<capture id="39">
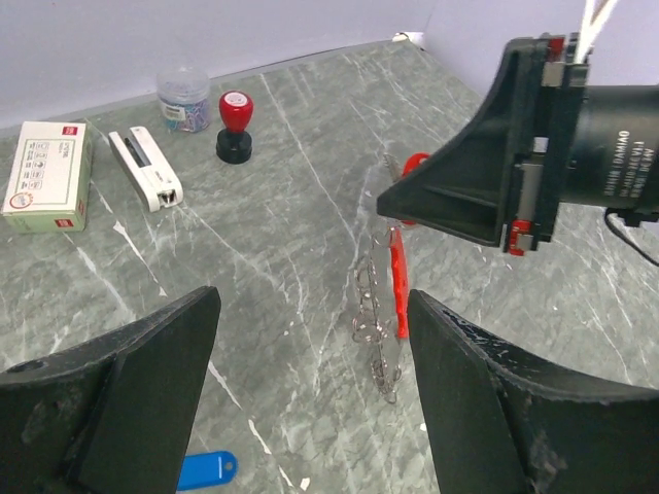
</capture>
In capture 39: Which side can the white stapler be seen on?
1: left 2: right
1
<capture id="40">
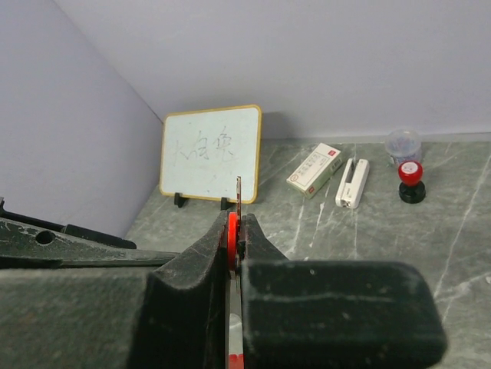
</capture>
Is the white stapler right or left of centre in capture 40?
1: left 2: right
2
